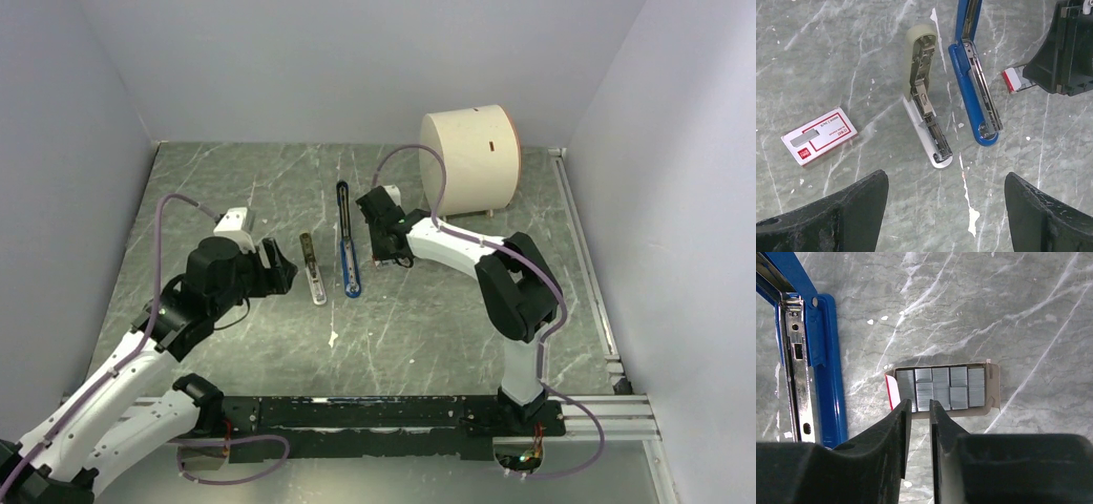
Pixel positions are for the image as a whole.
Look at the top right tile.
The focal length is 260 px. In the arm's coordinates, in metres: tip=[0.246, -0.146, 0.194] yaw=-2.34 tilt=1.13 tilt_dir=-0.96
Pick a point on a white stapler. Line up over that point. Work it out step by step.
White stapler: at (927, 114)
Going straight down, the gripper lands at: (894, 187)
Offset right in the image ≈ 0.028 m
Offset up in the image ≈ 0.087 m
Image right, in the arm's axes = (cos(yaw), sin(yaw)) = (cos(-2.34), sin(-2.34)) = (-0.696, -0.718)
Image up, in the arm's axes = (-sin(yaw), cos(yaw)) = (0.718, -0.696)
Move = offset right × image right + offset up × image up = 0.028 × (-0.696, -0.718) + 0.087 × (0.718, -0.696) = (0.043, -0.081) m
Target = tip + move = (0.246, -0.146) + (0.043, -0.081) = (0.289, -0.227) m
Length of the move = √(0.043² + (-0.081)²) = 0.092 m
Lined up to begin with (within 0.02 m)? 0.092 ≥ 0.02, so no
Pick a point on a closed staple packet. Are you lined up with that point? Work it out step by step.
Closed staple packet: at (819, 137)
Going straight down, the gripper lands at: (894, 187)
Offset right in the image ≈ -0.088 m
Offset up in the image ≈ 0.052 m
Image right, in the arm's axes = (cos(yaw), sin(yaw)) = (cos(-2.34), sin(-2.34)) = (-0.696, -0.718)
Image up, in the arm's axes = (-sin(yaw), cos(yaw)) = (0.718, -0.696)
Move = offset right × image right + offset up × image up = -0.088 × (-0.696, -0.718) + 0.052 × (0.718, -0.696) = (0.099, 0.027) m
Target = tip + move = (0.246, -0.146) + (0.099, 0.027) = (0.345, -0.119) m
Length of the move = √(0.099² + 0.027²) = 0.103 m
Lined up (within 0.02 m)? 0.103 ≥ 0.02, so no
